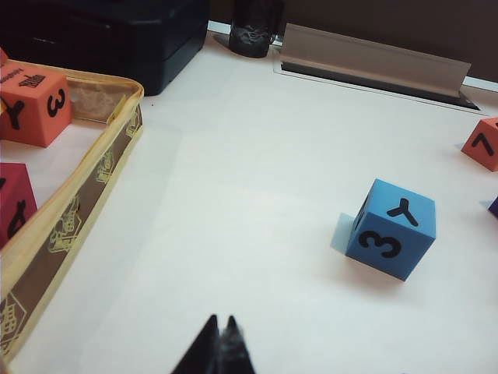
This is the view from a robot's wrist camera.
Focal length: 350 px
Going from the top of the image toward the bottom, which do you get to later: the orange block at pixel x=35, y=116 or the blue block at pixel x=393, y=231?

the blue block

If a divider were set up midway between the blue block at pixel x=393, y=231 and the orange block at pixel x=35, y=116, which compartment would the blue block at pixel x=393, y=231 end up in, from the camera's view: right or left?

right

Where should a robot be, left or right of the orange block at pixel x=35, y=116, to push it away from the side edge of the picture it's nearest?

left

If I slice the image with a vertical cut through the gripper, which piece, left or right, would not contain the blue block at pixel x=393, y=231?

left

